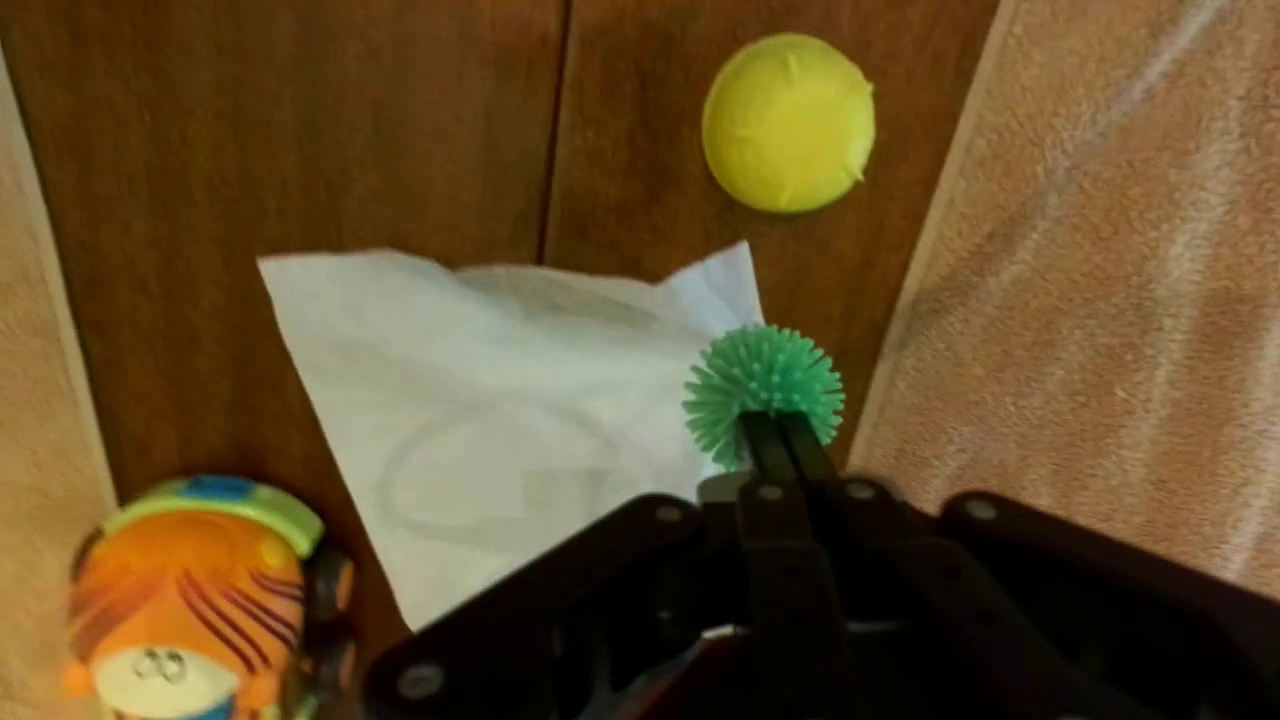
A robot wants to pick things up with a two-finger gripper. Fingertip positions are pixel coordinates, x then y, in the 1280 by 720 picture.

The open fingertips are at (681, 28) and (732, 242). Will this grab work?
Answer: No

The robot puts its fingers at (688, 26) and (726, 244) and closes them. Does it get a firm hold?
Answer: No

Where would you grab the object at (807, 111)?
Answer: [[745, 234], [819, 5]]

